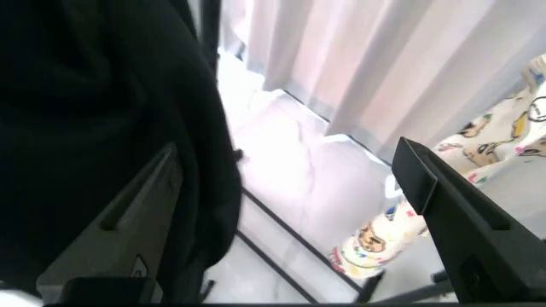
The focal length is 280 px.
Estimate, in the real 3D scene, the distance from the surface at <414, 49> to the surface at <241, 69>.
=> 0.89 metres
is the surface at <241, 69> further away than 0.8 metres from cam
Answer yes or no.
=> yes
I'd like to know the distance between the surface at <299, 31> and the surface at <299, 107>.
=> 0.38 metres
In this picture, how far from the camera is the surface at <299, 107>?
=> 1.46 metres
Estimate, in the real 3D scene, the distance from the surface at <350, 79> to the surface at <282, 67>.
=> 0.37 metres
